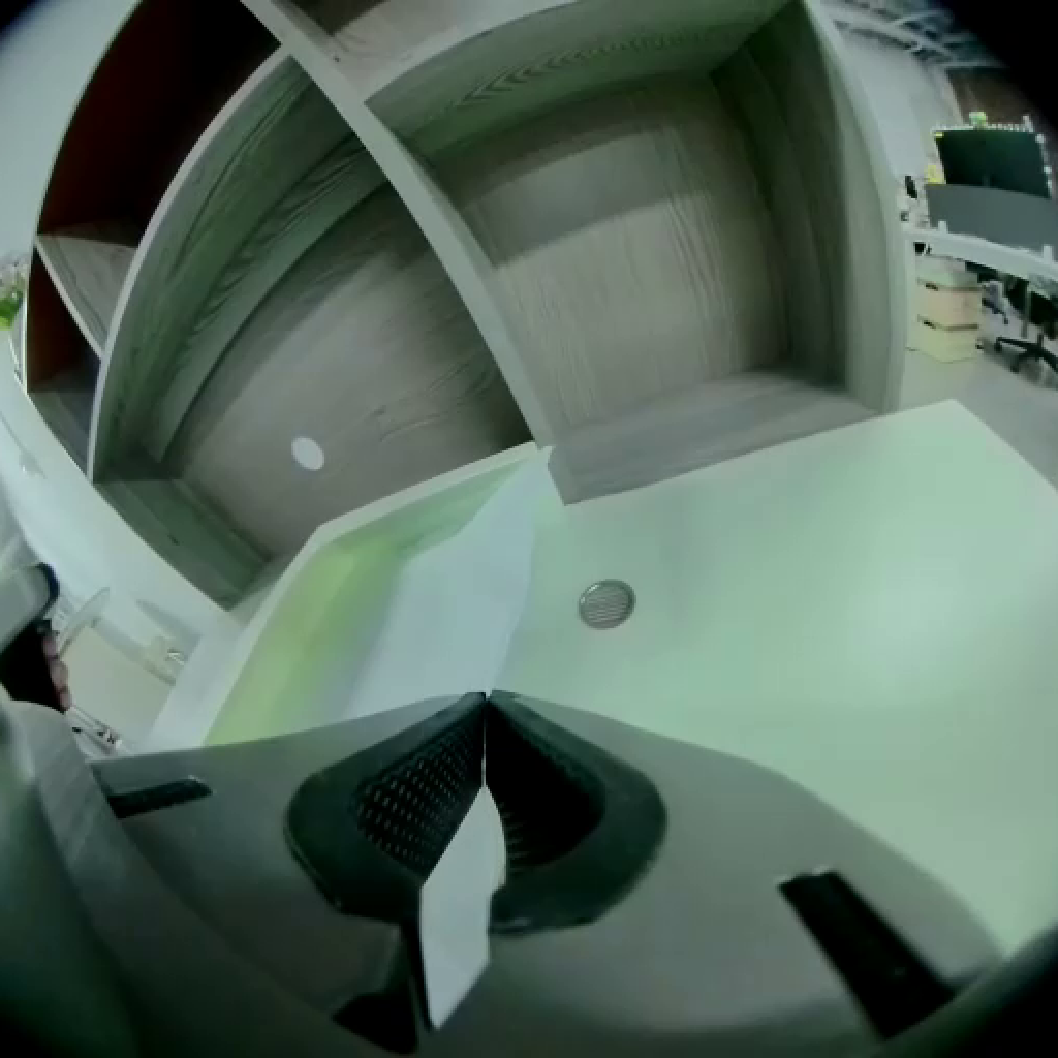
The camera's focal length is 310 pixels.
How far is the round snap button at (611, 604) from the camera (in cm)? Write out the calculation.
Real size ≈ 2.7 cm
Endpoints: (579, 604), (633, 604)
Apparent size = 633 - 579 = 54 px
Depth = focal length × real size / apparent size = 310 × 2.7 / 54 = 15.5 cm
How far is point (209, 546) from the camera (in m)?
0.456
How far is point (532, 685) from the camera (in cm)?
13.9
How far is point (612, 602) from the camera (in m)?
0.148
